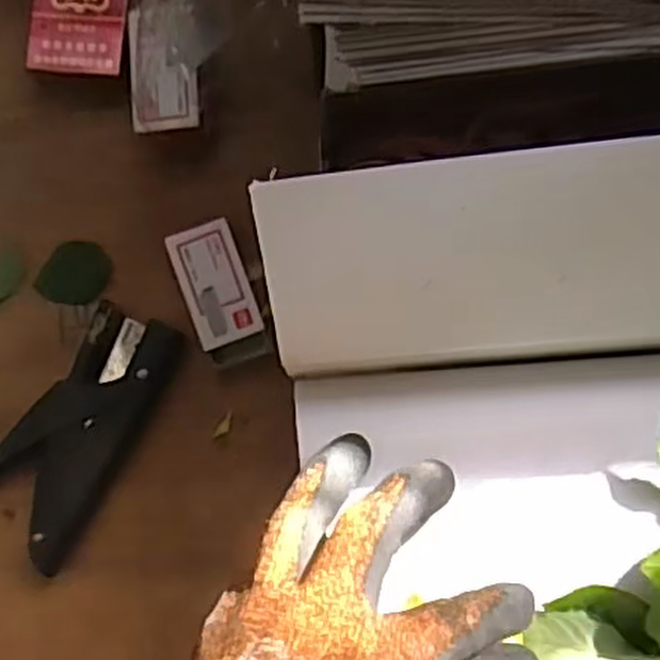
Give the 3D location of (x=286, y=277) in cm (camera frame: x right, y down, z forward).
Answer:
(-1.5, -1.6, 28.6)

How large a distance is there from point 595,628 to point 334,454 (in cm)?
11.9

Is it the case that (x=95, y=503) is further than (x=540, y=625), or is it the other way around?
(x=95, y=503)

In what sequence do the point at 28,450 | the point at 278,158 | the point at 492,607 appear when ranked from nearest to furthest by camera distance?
the point at 492,607
the point at 28,450
the point at 278,158

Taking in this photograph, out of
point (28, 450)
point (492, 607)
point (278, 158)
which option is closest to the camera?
point (492, 607)

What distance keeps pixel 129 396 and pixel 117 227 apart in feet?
0.336

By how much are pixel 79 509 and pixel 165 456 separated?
2.24 inches

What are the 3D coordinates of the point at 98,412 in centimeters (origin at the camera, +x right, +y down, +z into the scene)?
(-13.0, 4.7, 46.2)

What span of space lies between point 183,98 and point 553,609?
0.327 m

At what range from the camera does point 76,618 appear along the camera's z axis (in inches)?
18.45

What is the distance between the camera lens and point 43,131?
505mm

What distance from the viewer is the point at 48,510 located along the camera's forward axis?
456mm

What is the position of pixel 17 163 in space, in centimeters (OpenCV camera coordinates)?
(-18.6, -9.6, 50.5)

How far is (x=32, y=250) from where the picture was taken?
501 millimetres

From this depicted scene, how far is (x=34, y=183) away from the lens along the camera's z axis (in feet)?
1.650

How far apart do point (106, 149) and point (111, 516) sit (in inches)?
8.39

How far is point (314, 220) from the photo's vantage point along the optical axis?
274mm

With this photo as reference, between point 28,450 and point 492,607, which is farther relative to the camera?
point 28,450

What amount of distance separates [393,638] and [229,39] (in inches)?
14.10

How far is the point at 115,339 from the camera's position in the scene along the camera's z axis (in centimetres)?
46.9

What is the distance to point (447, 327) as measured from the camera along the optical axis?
304mm

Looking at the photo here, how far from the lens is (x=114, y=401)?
0.464 meters
